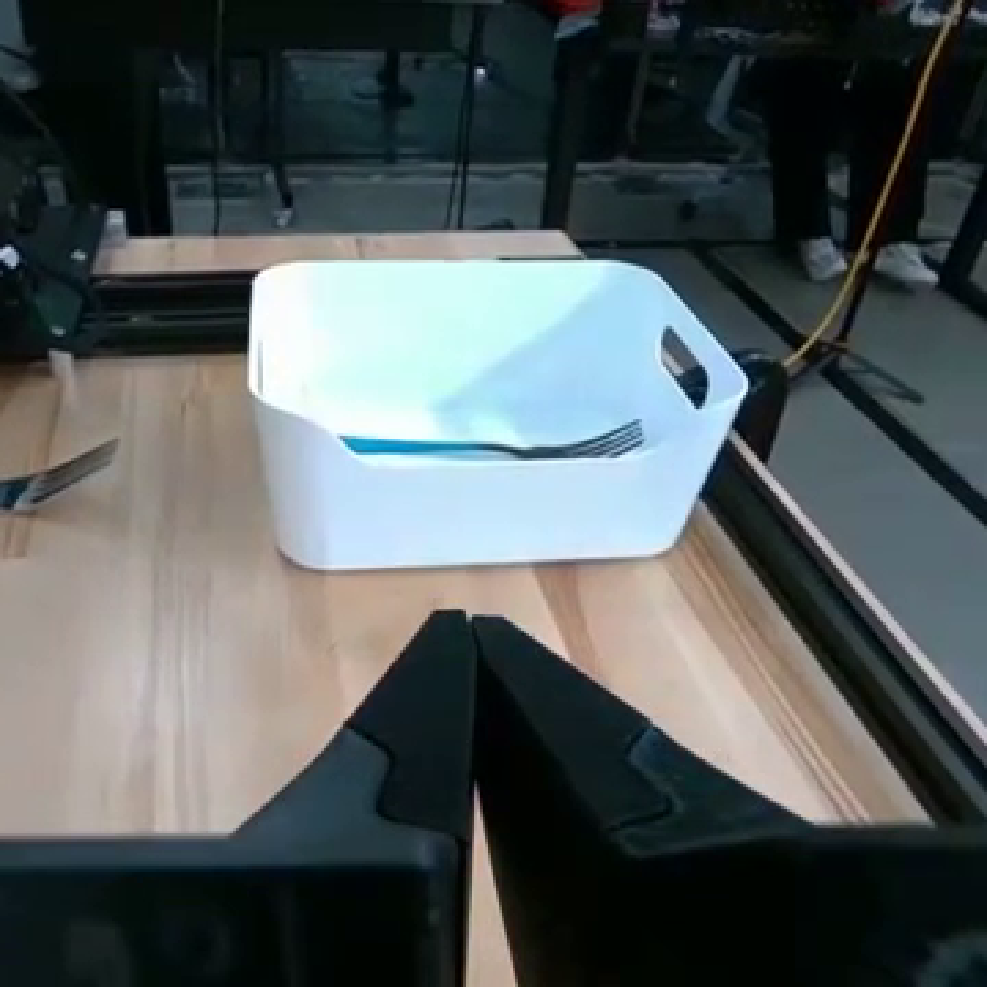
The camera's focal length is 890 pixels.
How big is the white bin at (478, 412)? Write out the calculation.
Real size ≈ 18.4 cm
Edges: (256, 415), (736, 415)
Size in pixels = 736 - 256 = 480 px
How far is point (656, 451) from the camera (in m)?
0.348
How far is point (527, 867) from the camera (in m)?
0.077
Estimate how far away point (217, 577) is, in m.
0.365
